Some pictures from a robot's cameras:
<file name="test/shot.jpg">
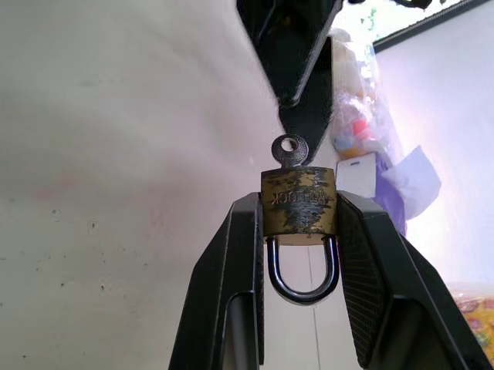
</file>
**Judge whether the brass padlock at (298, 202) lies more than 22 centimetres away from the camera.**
No

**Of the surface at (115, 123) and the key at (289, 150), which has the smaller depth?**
The key at (289, 150)

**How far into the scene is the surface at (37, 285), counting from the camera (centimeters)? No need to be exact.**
11 centimetres

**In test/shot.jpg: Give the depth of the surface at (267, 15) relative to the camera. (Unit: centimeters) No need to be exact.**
10 centimetres

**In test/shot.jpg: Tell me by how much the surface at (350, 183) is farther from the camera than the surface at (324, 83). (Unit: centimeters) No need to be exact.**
27 centimetres

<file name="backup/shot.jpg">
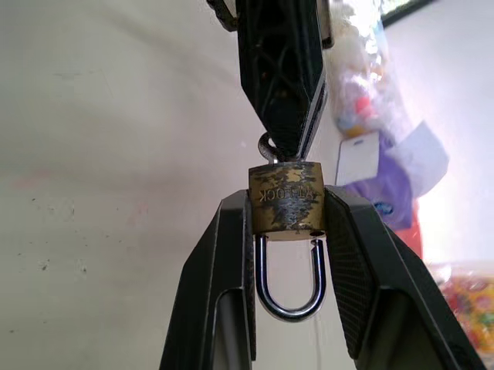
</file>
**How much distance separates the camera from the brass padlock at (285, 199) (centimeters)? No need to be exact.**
9 centimetres

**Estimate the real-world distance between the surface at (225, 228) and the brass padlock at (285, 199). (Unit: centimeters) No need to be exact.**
2 centimetres

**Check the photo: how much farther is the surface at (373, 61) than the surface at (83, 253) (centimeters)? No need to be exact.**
29 centimetres

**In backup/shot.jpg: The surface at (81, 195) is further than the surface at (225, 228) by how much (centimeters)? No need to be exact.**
8 centimetres

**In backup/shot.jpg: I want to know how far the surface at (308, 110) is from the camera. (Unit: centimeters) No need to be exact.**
10 centimetres

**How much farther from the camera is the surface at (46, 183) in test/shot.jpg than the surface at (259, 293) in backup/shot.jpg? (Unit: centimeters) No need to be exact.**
4 centimetres

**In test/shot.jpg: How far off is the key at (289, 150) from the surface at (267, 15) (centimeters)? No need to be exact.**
5 centimetres

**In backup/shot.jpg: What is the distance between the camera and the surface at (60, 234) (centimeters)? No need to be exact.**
14 centimetres

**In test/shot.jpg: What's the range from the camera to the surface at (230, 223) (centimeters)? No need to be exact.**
8 centimetres

